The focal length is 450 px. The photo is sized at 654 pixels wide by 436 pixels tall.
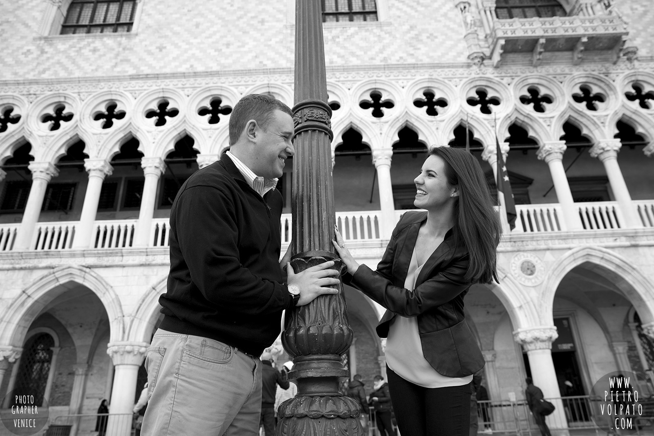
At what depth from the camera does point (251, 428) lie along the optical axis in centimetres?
194

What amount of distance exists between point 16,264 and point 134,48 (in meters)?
6.47

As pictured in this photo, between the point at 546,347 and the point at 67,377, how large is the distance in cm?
1225

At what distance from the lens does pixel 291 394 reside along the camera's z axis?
7.42 meters

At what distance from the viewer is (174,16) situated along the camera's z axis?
43.4 feet

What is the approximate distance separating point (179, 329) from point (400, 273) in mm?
1066

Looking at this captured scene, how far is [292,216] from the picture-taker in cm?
223

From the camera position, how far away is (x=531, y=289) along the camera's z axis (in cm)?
1007

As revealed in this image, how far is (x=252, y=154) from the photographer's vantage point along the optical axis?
202cm

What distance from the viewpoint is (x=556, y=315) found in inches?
518

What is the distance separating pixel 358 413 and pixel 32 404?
12.4m

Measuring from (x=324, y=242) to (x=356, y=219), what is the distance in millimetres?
8655

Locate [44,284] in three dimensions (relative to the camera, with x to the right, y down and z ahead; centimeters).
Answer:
(-623, 147, 998)

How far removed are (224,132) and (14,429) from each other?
7.45 m

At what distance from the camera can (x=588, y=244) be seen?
10.3 metres

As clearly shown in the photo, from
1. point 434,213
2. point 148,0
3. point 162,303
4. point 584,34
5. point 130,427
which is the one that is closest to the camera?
point 162,303

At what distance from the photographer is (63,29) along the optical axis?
1391 cm

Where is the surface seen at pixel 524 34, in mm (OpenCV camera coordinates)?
(5011, -4653, 11508)

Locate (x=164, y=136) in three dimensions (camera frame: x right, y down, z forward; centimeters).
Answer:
(-409, -205, 1137)

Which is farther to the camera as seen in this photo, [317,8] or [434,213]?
[317,8]

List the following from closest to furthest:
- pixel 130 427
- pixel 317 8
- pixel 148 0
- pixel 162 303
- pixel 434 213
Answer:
pixel 162 303 < pixel 434 213 < pixel 317 8 < pixel 130 427 < pixel 148 0

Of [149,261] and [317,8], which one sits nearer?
[317,8]

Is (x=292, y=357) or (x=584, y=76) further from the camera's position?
(x=584, y=76)
